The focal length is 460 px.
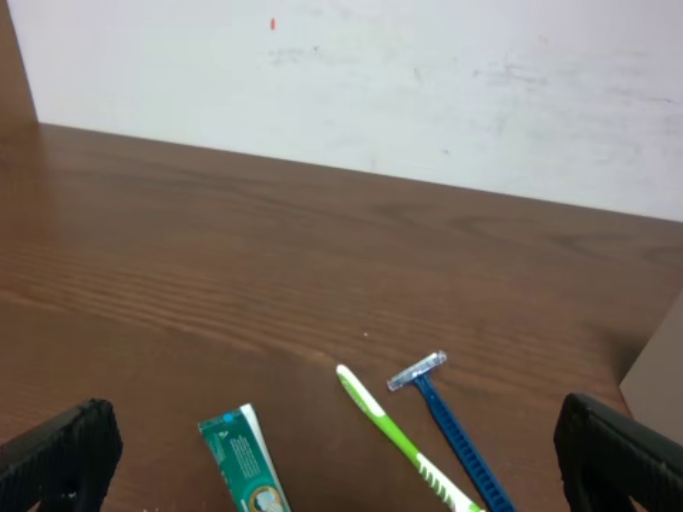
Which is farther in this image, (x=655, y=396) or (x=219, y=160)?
(x=219, y=160)

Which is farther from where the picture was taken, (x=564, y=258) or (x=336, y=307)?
(x=564, y=258)

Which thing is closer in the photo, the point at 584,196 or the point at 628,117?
the point at 628,117

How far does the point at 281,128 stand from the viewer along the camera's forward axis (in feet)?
1.982

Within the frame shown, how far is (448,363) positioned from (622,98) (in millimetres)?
388

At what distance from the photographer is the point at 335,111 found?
1.901ft

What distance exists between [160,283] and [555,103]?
1.535 feet

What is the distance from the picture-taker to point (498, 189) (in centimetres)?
60.1

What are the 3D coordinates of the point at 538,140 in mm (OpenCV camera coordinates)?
(235, -139, 559)

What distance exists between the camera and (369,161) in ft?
1.998

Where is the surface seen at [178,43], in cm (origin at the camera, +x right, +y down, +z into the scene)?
(-20.3, -26.4, 56.5)

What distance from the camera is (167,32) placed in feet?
1.835

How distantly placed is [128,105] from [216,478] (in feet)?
1.781

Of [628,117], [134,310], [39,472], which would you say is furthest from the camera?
[628,117]

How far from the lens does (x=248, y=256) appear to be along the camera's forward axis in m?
0.430

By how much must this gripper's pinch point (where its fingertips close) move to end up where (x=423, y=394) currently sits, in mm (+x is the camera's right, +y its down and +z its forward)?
(58, 58, 213)

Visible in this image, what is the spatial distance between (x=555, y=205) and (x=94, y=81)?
62.7 centimetres

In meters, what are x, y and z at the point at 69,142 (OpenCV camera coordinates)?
(-0.368, -0.153, 0.609)

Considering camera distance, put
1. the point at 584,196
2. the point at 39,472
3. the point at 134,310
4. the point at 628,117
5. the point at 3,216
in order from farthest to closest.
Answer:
the point at 584,196 → the point at 628,117 → the point at 3,216 → the point at 134,310 → the point at 39,472

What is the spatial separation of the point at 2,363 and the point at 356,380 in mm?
236

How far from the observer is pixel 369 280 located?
1.365ft

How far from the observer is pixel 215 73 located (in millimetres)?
578

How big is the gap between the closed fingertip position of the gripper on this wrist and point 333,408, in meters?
0.211

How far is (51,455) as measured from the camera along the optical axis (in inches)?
3.02

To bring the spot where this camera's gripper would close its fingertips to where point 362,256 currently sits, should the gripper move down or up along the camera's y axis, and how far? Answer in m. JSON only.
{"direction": "up", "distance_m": 0.033}

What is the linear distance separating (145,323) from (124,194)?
22.5 cm

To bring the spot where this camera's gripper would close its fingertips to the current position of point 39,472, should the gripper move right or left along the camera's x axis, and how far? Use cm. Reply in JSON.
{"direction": "left", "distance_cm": 4.6}
